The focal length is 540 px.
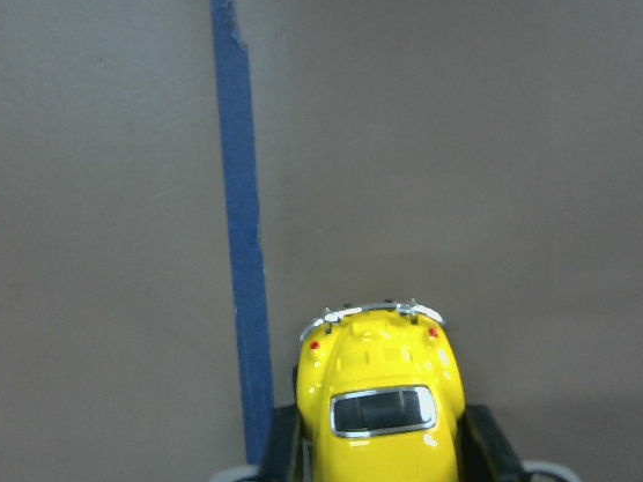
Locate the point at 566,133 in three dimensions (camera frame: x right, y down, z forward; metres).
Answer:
(0.072, -0.032, 0.155)

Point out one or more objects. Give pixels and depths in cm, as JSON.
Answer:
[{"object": "yellow beetle car", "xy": [378, 421], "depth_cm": 13.3}]

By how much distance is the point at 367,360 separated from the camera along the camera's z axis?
0.466 ft

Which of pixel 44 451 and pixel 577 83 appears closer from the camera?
pixel 577 83

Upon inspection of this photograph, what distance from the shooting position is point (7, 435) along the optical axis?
0.177 meters

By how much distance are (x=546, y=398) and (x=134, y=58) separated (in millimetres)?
162

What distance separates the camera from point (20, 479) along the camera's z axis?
0.178m

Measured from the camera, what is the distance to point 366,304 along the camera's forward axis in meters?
0.163

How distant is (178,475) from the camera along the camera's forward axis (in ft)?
0.571

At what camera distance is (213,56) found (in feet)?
0.525

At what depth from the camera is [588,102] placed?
0.154 m

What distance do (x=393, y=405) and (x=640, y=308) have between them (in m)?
0.084

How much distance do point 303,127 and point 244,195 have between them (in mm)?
27

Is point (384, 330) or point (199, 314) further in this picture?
point (199, 314)

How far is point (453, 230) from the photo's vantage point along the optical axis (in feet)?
0.525

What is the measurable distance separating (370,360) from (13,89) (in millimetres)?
133

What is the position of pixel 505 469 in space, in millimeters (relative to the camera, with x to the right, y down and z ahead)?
(41, 51, 118)
